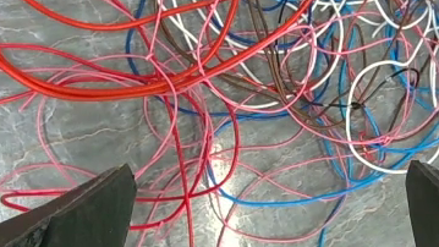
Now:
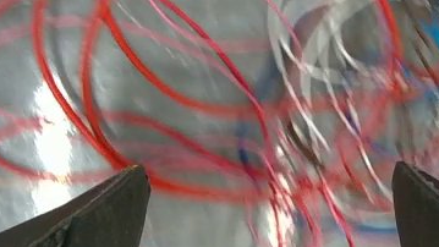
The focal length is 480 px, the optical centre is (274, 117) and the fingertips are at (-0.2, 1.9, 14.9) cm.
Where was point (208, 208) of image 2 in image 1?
[108, 110]
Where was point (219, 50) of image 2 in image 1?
out of view
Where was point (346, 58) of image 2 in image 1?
out of view
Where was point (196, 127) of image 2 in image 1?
[87, 48]
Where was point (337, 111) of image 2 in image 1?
[203, 18]
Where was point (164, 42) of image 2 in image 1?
out of view
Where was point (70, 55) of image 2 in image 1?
out of view
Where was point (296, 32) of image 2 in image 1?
out of view
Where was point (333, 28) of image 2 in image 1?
out of view
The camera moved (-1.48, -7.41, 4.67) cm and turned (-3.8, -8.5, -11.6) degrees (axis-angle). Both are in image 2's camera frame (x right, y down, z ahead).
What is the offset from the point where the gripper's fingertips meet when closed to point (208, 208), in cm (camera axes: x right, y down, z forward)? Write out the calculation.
In image 1: (108, 110)
Lens distortion: small
Without the rotation = (108, 110) rotated by (3.8, 8.5, 11.6) degrees = (191, 54)
Disparity in y = 54 - 208 = -154 px
Pixels from centre = 54 - 117 = -63 px
Depth = (focal length * move down - pixels from centre * move ahead) / disparity = (480 * (-7.41) - (-63) * 4.67) / (-154) = (-3556.8 - (-294.21)) / (-154) = -3262.59 / (-154) = 21.2 cm
Right of the camera = (x - centre x) * depth / focal length = (208 - 274) * 21.2 / 480 = -2.9 cm
Down from the camera = (y - centre y) * depth / focal length = (208 - 117) * 21.2 / 480 = 4.0 cm
Offset = (right, down, depth) - fingertips = (-2.9, 4.0, 21.2) - (-0.2, 1.9, 14.9) = (-2.7, 2.1, 6.3) cm
Between the fingers? no
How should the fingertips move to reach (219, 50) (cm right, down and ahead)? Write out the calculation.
In image 1: out of view, so can't triangulate
Depth: about 21.3 cm
Right of the camera = (x - centre x) * depth / focal length = (219 - 274) * 21.3 / 480 = -2.4 cm
Down from the camera = (y - centre y) * depth / focal length = (50 - 117) * 21.3 / 480 = -3.0 cm
Offset = (right, down, depth) - fingertips = (-2.4, -3.0, 21.3) - (-0.2, 1.9, 14.9) = (-2.2, -4.9, 6.4) cm
Between the fingers? no
